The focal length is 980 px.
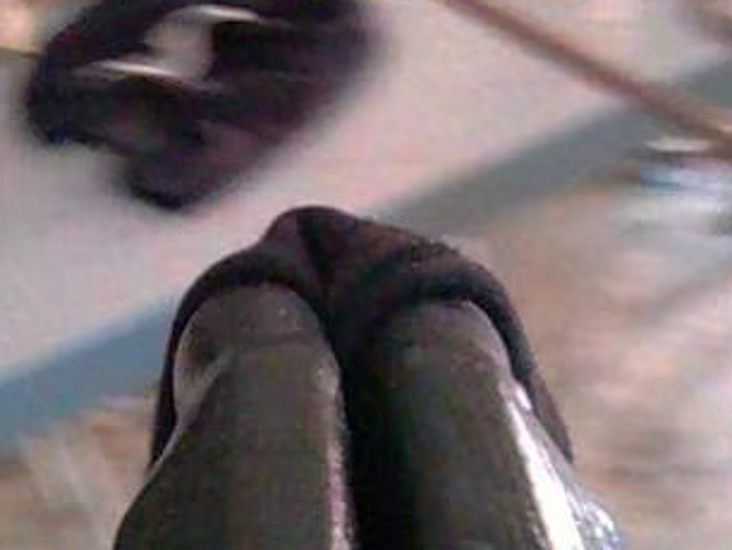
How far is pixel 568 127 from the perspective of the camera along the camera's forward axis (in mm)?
546

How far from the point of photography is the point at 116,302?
476mm

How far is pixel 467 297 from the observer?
87mm

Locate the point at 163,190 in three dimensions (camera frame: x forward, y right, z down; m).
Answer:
(0.549, -0.116, -0.048)

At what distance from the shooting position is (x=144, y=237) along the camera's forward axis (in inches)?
20.93

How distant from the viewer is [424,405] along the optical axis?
0.227 feet

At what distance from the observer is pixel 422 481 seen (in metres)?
0.06

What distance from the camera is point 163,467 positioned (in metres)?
0.07

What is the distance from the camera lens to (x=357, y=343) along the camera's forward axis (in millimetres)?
81

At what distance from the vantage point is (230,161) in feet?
1.85
